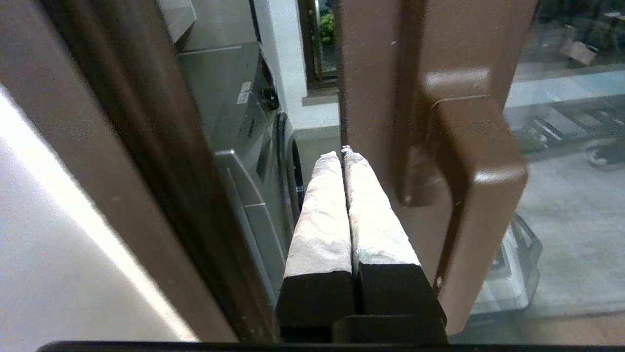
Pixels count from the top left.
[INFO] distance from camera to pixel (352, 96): 18 inches
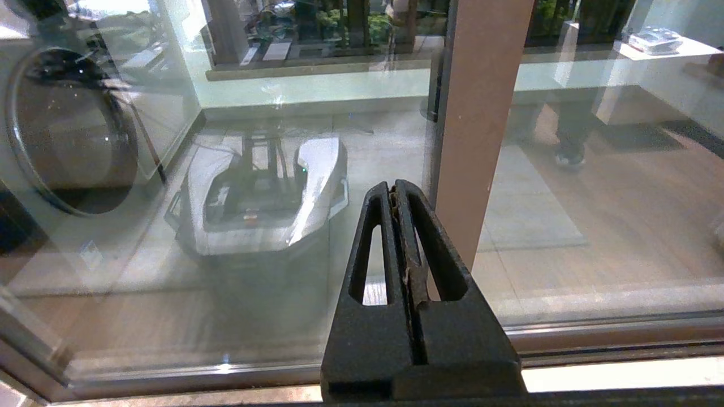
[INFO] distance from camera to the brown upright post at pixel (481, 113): 20 inches
